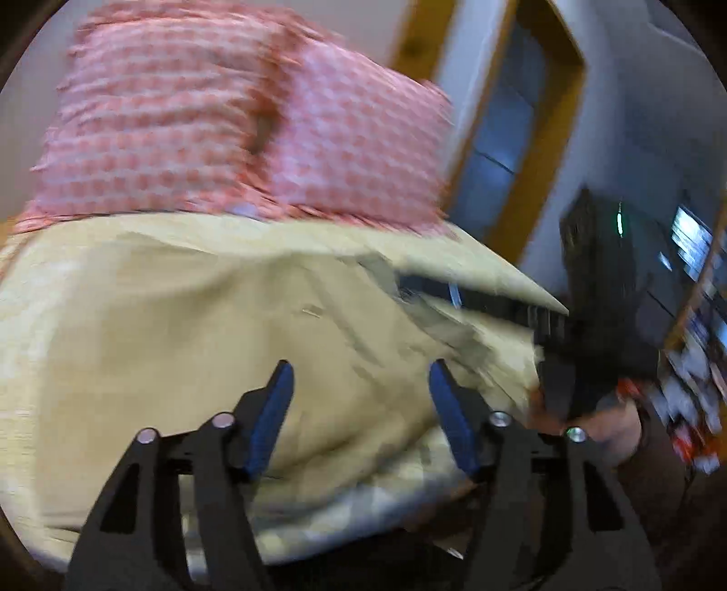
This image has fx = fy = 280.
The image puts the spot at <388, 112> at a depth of 0.46 m.
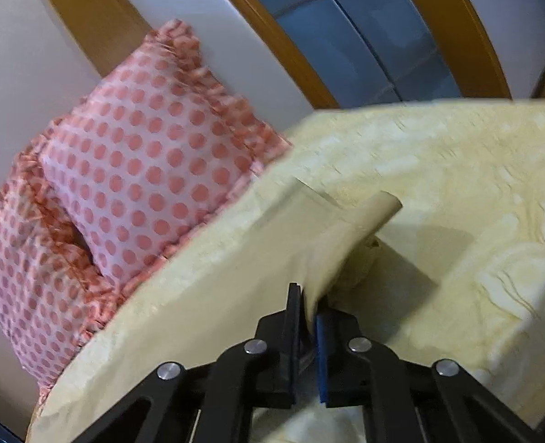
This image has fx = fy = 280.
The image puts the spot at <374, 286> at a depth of 0.13 m.
